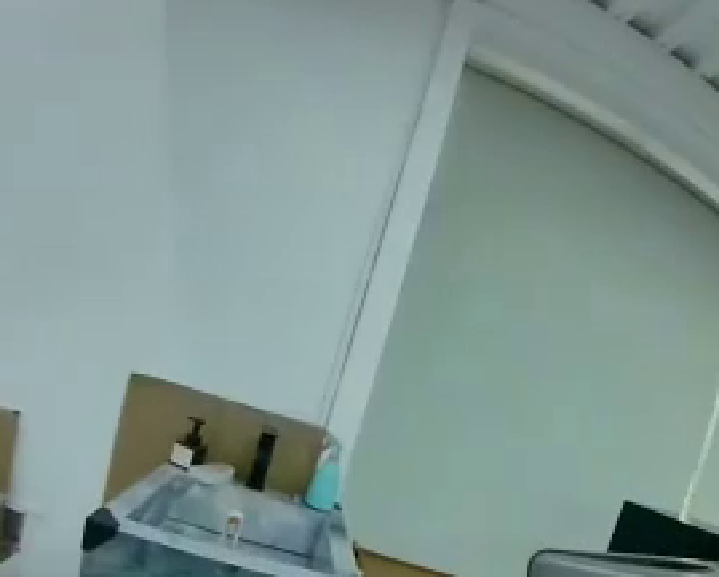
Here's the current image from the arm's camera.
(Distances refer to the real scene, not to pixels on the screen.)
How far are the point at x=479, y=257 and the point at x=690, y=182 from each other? 130.0 centimetres
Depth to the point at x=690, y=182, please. 174.9 centimetres
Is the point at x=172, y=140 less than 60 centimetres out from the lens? No
